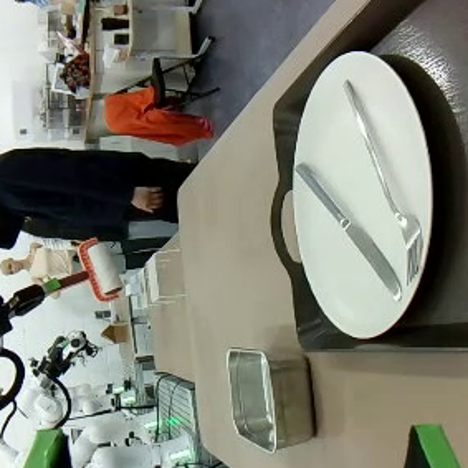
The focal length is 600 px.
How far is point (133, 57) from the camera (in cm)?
388.7
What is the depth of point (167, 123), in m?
4.090
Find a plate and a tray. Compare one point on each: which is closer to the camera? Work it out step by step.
Plate: pixel (349, 290), depth ≈ 56.5 cm
Tray: pixel (437, 25), depth ≈ 41.9 cm
Comparison: 41.9 < 56.5
Closer to the camera: tray
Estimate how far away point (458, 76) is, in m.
0.404
